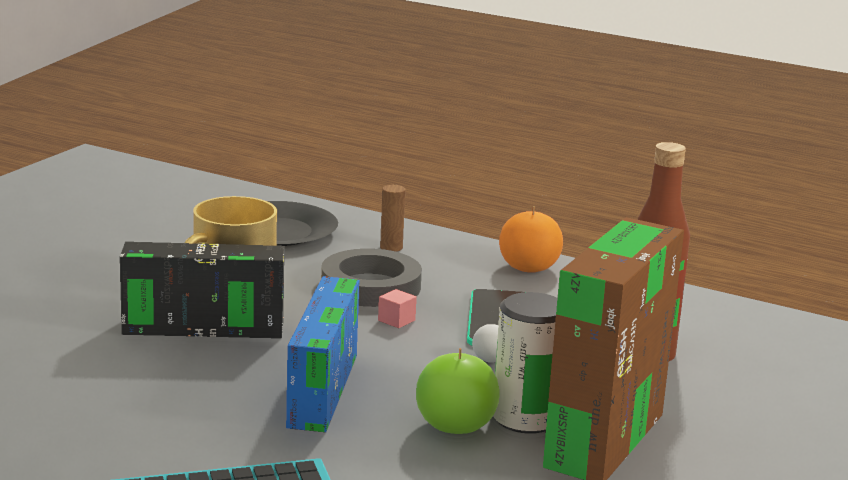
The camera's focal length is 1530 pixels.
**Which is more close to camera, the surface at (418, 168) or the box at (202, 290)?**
box at (202, 290)

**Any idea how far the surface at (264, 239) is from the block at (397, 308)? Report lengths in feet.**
0.5

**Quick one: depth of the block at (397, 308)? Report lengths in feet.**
5.5

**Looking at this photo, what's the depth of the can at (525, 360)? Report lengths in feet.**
4.7

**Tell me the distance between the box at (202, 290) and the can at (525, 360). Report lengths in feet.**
1.2

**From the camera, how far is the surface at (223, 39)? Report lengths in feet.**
19.7

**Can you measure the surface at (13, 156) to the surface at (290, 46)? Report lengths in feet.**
5.3

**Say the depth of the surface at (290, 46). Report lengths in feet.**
19.6

